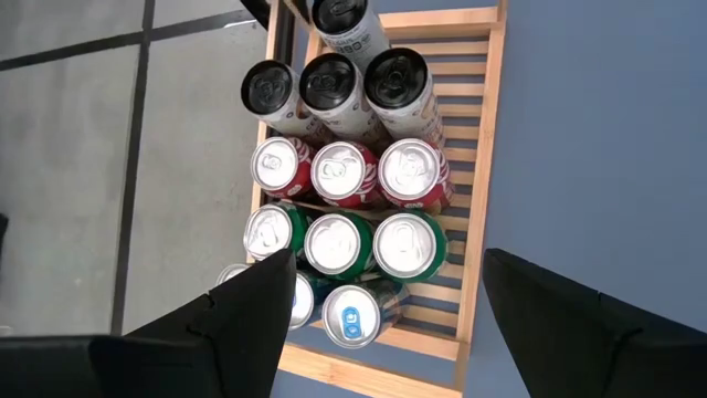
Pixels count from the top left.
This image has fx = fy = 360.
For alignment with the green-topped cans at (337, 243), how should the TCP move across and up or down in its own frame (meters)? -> 0.028 m to the left, then 0.087 m down.
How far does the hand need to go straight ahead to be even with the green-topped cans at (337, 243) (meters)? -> Around 0.190 m.
